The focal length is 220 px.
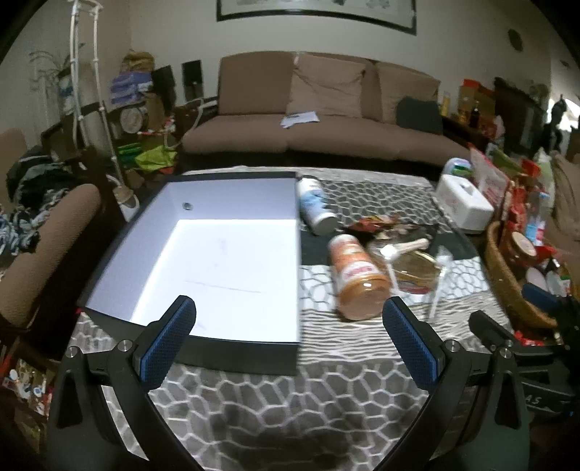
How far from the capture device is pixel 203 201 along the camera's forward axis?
1.514 ft

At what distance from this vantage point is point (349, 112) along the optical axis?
1370 mm

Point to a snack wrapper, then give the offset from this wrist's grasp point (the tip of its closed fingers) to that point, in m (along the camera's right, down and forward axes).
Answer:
(373,222), offset (0.175, -0.057, 0.304)

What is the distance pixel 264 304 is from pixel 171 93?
200.4cm

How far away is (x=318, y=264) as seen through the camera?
39.9 cm

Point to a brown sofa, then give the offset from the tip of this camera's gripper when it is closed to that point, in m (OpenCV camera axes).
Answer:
(326, 109), offset (0.264, -0.888, 1.226)

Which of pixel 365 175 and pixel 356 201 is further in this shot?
pixel 365 175

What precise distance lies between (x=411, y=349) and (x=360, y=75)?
1.760 m

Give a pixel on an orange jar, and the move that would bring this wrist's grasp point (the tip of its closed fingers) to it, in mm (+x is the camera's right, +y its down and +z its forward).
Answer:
[357,277], offset (93, 25, 155)

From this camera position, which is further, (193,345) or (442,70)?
(442,70)

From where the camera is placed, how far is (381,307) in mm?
298

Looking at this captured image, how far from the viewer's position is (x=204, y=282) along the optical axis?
363 mm

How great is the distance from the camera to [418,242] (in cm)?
36.2

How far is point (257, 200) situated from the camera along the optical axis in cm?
46.2

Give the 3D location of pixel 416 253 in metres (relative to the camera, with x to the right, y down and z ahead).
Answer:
(0.234, 0.036, 0.360)

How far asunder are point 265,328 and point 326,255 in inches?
7.13

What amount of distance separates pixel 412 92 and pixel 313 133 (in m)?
0.979

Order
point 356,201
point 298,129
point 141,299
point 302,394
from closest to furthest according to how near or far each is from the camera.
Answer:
point 302,394
point 141,299
point 356,201
point 298,129

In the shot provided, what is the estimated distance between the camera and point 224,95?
4.709 feet

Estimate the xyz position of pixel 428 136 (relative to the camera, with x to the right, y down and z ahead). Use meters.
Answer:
(0.966, -0.664, 1.216)
